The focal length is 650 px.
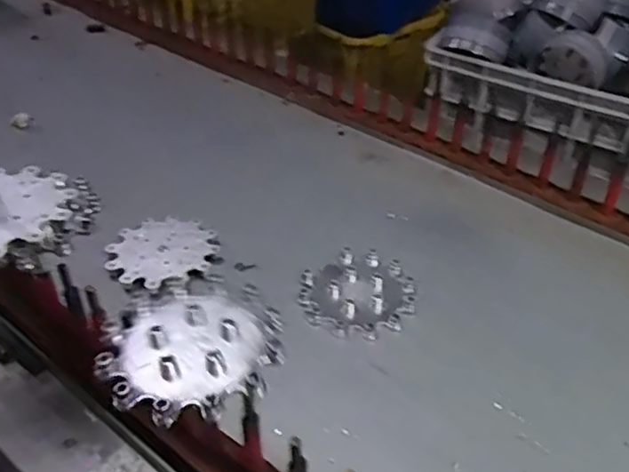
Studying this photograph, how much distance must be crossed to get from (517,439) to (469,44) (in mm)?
1119

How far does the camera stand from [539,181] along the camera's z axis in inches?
39.42

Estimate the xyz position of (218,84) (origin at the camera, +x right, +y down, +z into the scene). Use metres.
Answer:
(-0.201, -0.318, 1.373)

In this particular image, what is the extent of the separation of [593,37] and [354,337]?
3.421 ft

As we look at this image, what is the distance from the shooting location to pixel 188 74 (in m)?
1.41

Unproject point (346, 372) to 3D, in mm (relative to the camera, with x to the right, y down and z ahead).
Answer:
(36, 157, 750)

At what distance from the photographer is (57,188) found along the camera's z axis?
697 mm

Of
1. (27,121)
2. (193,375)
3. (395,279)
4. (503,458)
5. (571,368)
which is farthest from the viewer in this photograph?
(27,121)

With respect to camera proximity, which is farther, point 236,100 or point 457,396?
point 236,100

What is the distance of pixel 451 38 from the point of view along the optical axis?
1.56 m

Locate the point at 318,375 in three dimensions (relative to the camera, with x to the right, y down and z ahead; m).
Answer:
(0.005, 0.158, 0.742)

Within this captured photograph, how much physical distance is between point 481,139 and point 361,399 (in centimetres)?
51.8

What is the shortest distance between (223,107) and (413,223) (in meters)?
0.58

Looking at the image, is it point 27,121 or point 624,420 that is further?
point 27,121

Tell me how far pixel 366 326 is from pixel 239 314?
0.27 metres

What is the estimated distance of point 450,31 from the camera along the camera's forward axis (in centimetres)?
156.1

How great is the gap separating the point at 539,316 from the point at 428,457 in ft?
0.78

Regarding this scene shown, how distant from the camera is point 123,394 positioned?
0.49 meters

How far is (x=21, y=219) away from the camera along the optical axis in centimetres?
65.6

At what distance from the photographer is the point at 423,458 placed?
669 mm

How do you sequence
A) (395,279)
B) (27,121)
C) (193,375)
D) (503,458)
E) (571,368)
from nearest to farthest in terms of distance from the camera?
(193,375) → (503,458) → (571,368) → (395,279) → (27,121)

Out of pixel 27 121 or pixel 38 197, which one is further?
pixel 27 121

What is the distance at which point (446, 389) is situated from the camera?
731mm
